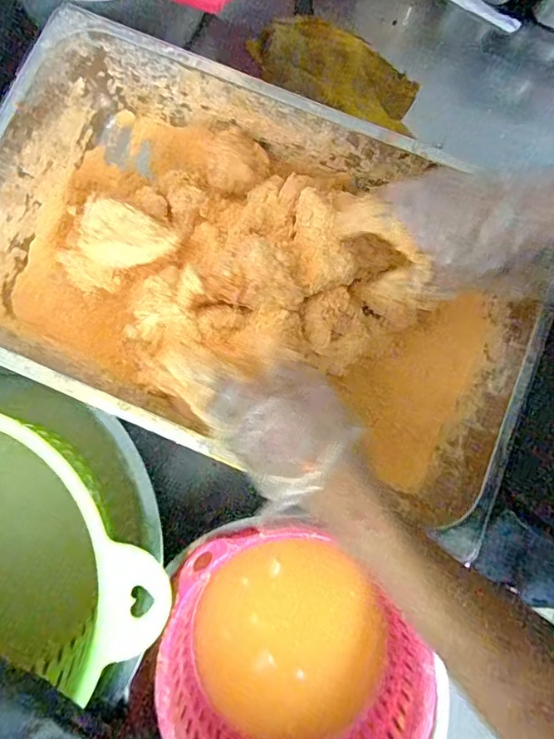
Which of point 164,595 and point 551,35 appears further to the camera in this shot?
point 551,35

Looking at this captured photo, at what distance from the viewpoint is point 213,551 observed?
459 mm

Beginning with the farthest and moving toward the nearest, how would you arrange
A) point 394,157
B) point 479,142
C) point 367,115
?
1. point 479,142
2. point 367,115
3. point 394,157

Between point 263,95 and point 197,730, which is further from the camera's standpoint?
point 197,730

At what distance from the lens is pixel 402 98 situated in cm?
55.0

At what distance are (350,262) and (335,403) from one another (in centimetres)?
15.9

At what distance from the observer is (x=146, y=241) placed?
460mm

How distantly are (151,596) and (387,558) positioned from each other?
0.622ft

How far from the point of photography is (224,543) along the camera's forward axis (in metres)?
0.460

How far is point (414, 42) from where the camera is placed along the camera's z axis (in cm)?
64.0

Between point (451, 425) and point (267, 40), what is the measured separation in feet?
1.569

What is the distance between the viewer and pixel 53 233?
53.3 centimetres

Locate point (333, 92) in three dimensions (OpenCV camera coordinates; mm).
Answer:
(67, -331, 537)

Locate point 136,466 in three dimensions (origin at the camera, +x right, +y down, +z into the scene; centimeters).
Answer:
(-12.3, 7.8, 44.9)

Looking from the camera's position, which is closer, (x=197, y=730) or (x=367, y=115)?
(x=197, y=730)

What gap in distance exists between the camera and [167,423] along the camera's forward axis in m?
0.429

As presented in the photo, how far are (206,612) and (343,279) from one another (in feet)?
1.121

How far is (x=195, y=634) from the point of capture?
1.705 ft

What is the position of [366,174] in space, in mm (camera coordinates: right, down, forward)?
(94, -208, 491)

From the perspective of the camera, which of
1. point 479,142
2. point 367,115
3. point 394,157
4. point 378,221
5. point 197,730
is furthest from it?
point 479,142

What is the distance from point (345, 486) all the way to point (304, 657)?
0.876 ft

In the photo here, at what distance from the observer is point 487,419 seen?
469 mm

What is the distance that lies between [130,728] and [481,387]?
41.1 centimetres
